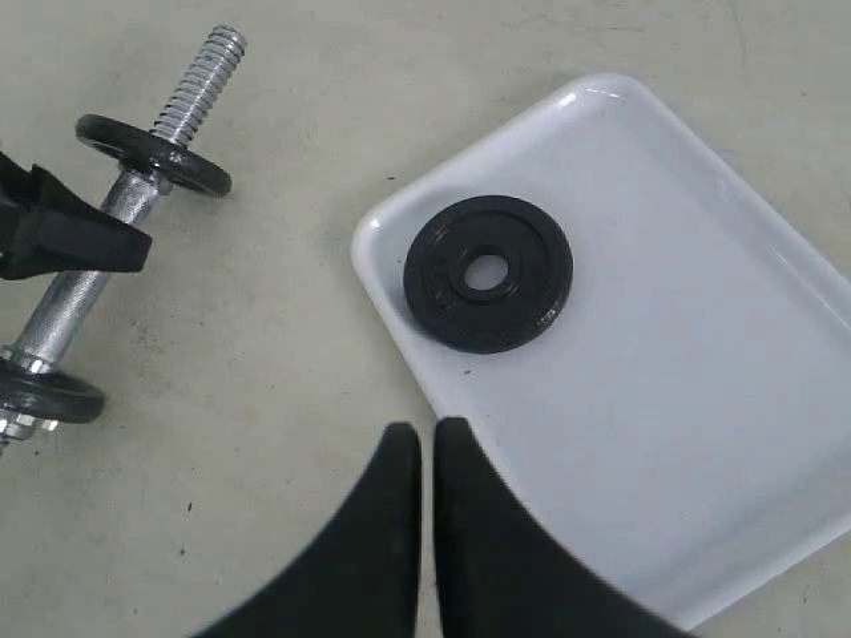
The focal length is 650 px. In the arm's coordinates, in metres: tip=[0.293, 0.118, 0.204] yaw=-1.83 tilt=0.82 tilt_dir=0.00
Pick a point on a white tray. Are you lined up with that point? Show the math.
White tray: pixel (669, 428)
Where the gripper would land if lowered straight down: (529, 544)
Offset right in the picture: about 0.068 m
Offset up in the picture: about 0.050 m
Picture right, in the arm's axes = (cos(yaw), sin(yaw)) = (cos(-1.83), sin(-1.83)) = (-0.256, -0.967)
Picture up, in the arm's axes = (-sin(yaw), cos(yaw)) = (0.967, -0.256)
Move = offset right * picture right + offset up * picture up = 0.068 * (-0.256, -0.967) + 0.050 * (0.967, -0.256) = (0.031, -0.079) m
Goal = tip + move = (0.293, 0.118) + (0.031, -0.079) = (0.324, 0.039) m
Distance to move = sqrt(0.031^2 + (-0.079)^2) = 0.085 m
Lined up (within 0.02 m)? 0.085 >= 0.02, so no
